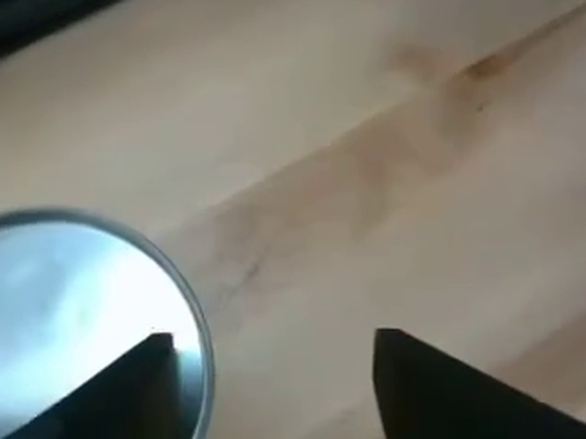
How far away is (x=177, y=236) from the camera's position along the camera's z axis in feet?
0.73

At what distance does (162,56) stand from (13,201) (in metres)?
0.08

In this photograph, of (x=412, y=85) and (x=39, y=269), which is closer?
(x=39, y=269)

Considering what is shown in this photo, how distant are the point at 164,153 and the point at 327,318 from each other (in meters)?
0.09

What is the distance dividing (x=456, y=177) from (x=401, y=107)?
36 mm

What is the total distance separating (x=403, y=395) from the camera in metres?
0.09

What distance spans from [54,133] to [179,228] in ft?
0.21

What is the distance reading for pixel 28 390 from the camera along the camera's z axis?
0.656ft

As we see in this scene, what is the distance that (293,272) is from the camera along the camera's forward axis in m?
0.23

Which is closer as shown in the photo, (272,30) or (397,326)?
(397,326)

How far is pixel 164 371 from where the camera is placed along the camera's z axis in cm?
8.6

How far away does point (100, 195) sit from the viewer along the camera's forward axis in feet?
0.73

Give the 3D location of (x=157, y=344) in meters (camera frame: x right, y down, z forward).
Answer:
(-0.023, 0.021, 0.096)

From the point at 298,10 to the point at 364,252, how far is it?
0.352 ft

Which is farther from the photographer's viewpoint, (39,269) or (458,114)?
(458,114)

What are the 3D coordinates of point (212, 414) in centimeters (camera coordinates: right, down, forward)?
(-2.9, 6.9, 20.6)

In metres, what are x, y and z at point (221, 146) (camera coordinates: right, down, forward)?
(-0.029, -0.029, 0.236)

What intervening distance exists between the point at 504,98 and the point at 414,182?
55mm

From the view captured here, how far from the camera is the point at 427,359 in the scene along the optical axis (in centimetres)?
9.3

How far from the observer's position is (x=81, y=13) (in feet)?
0.80

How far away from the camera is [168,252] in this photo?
0.22 metres
